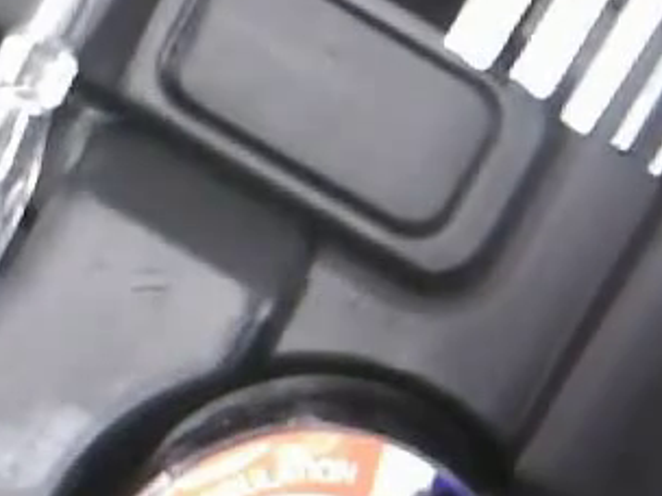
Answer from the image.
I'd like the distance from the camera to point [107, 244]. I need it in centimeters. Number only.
13.4
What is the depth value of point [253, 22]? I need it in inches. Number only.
5.7
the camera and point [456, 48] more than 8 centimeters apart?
Yes
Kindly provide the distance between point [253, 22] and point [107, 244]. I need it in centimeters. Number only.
3.5
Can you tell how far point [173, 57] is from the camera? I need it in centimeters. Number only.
14.6
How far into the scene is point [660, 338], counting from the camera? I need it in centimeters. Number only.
12.1
